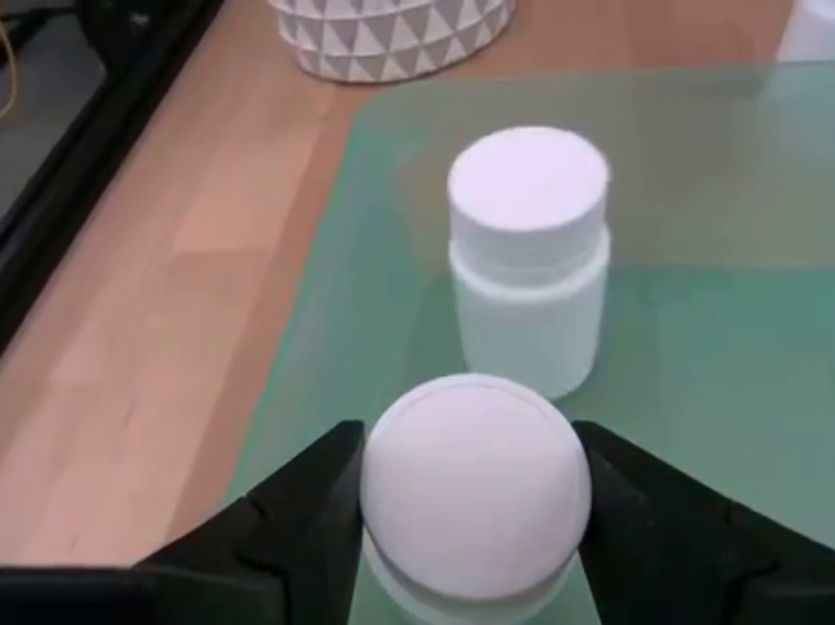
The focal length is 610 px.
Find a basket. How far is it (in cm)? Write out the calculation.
Location: (362, 40)
Opposite edges: (285, 41), (489, 41)
Size in pixels = 489 - 285 = 204 px
Actual size ≈ 9.9 cm
Distance = focal length × actual size / size in pixels = 610 × 9.9 / 204 = 29.6 cm
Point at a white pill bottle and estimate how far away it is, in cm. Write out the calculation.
Location: (530, 241)
Opposite edges: (449, 262), (607, 262)
Size in pixels = 607 - 449 = 158 px
Actual size ≈ 3.8 cm
Distance = focal length × actual size / size in pixels = 610 × 3.8 / 158 = 14.7 cm
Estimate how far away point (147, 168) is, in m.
0.293
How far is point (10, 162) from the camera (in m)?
1.877
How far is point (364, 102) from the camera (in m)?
0.294
